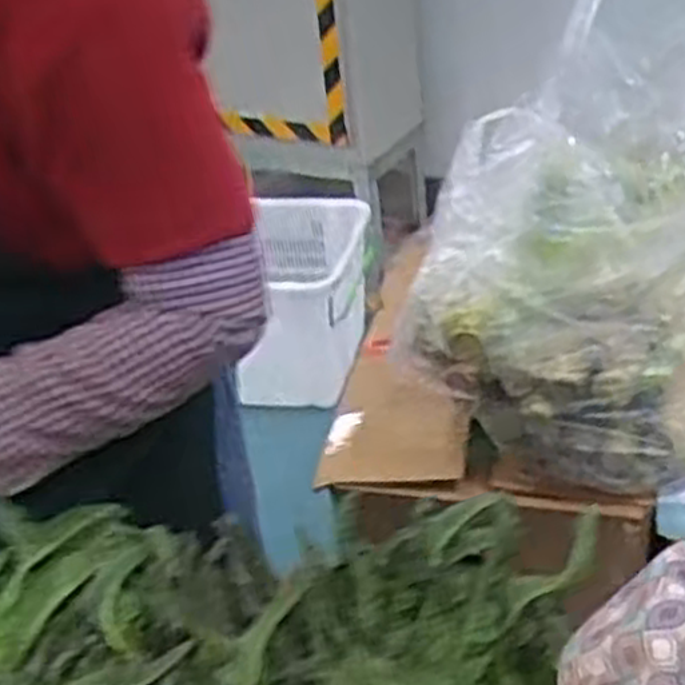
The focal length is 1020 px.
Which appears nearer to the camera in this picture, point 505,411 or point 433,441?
point 505,411

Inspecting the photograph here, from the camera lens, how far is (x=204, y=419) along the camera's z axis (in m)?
1.01

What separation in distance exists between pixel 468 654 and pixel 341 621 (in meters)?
0.08

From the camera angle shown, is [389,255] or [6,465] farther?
[389,255]

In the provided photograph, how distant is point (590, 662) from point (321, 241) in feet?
7.20

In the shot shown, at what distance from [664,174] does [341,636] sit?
819 mm

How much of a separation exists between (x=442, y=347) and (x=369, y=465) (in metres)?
0.22

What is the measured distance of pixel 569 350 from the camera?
1149mm

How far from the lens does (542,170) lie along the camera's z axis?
1.22 m

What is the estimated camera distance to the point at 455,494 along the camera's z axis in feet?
4.10

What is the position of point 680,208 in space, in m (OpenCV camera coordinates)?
(0.396, -0.156, 1.188)

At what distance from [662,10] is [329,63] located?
0.98 m

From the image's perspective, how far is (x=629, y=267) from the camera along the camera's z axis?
115.8 centimetres

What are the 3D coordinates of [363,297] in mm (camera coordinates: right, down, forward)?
(51, -107, 2412)

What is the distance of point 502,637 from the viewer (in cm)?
61.3

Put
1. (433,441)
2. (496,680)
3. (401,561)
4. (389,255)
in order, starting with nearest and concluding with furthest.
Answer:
(496,680) < (401,561) < (433,441) < (389,255)

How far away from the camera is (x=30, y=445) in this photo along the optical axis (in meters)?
0.75

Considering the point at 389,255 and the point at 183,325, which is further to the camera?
the point at 389,255

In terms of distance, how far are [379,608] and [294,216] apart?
2.02 metres

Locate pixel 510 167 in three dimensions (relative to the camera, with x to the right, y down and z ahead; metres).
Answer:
(0.205, -0.213, 1.245)

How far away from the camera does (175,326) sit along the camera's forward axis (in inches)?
30.29

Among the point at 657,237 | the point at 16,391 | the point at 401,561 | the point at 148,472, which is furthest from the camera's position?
the point at 657,237

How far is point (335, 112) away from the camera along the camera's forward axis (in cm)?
246.1
